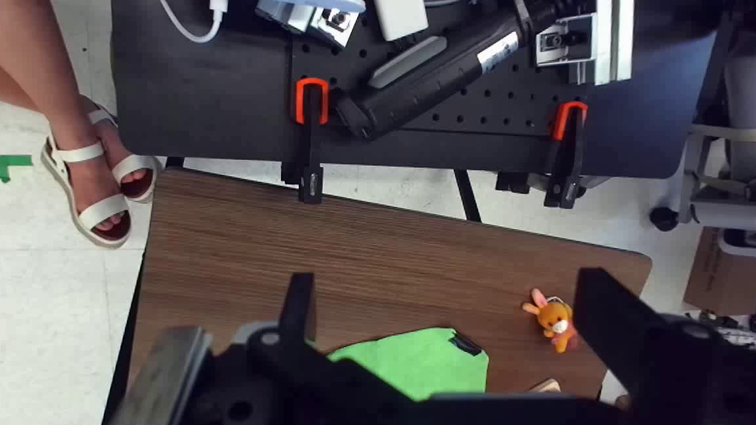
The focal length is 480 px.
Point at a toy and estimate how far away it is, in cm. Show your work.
Position in the image: (554, 312)
Edges: (531, 289), (570, 338)
Apparent span = sqrt((570 - 531)^2 + (338 - 289)^2) = 63 px
Actual span: about 8.2 cm
Depth = focal length * actual span / apparent span = 480 * 8.2 / 63 = 62.5 cm
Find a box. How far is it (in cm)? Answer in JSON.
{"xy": [737, 283], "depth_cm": 154.7}
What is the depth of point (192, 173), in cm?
48.7
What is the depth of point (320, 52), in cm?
44.4
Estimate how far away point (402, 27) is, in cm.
43.8
